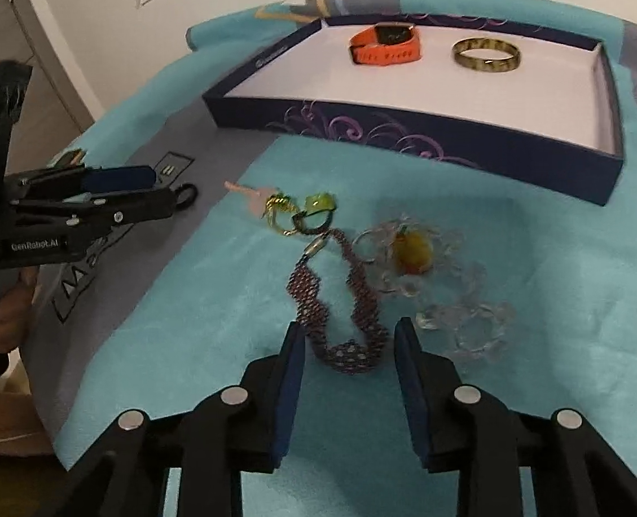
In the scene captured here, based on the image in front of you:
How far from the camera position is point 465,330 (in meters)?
0.121

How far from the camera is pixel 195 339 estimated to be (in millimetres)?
154

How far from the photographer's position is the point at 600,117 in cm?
16.0

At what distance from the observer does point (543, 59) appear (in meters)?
0.216

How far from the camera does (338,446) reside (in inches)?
4.30

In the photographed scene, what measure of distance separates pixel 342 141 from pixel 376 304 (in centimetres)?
11.8

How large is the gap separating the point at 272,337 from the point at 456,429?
0.302 ft

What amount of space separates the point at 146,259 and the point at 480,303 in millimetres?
188

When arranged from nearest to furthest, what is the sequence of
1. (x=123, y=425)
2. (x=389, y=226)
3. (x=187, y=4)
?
1. (x=123, y=425)
2. (x=389, y=226)
3. (x=187, y=4)

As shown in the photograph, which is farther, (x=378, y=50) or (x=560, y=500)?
(x=378, y=50)

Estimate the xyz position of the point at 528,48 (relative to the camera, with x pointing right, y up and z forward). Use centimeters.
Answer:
(18.2, 18.6, 22.2)

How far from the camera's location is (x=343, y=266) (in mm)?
155

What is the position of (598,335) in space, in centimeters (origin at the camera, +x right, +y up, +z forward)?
(10.7, -3.1, 9.9)

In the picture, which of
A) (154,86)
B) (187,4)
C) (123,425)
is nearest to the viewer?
(123,425)

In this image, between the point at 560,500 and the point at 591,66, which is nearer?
the point at 560,500

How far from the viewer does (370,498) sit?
0.312ft

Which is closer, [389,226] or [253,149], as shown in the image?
[389,226]

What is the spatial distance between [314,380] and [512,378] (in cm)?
7.4

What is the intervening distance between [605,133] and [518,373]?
6.28 inches

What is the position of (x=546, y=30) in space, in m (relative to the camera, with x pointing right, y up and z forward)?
(0.192, 0.197, 0.200)

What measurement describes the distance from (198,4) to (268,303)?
0.632m

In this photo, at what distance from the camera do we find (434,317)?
12.8 cm

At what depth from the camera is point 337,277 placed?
0.152 m
